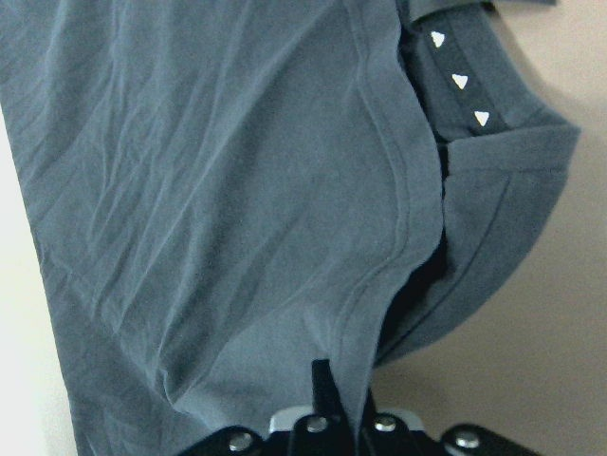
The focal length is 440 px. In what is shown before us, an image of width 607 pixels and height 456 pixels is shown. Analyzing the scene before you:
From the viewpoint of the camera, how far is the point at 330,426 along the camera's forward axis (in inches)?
4.32

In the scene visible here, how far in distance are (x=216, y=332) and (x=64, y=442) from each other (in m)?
0.204

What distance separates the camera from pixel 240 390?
232 millimetres

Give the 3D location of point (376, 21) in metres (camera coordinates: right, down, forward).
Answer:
(0.032, -0.093, 0.198)

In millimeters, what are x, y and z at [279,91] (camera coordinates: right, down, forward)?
(-13, -69, 224)

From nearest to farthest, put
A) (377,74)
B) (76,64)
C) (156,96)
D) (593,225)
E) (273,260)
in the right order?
(593,225)
(377,74)
(273,260)
(156,96)
(76,64)

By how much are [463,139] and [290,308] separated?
0.377ft

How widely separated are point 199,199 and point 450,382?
16.2cm

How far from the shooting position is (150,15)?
0.890 ft

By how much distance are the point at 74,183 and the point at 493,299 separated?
298 mm

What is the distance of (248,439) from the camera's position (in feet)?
0.349

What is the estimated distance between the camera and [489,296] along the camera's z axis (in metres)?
0.186

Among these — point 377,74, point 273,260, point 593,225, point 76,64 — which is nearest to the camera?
point 593,225

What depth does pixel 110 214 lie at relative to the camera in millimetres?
309

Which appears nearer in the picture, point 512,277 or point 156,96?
point 512,277

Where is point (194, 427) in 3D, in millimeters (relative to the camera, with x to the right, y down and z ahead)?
(-71, 130, 282)

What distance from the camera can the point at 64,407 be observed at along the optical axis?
35.0 cm

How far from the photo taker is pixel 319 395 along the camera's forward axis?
0.415 feet

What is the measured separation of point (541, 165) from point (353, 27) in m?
0.104

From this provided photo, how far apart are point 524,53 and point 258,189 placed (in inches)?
5.43

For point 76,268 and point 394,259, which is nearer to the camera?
point 394,259

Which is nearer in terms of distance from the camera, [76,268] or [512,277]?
[512,277]

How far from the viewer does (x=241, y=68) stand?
0.778ft
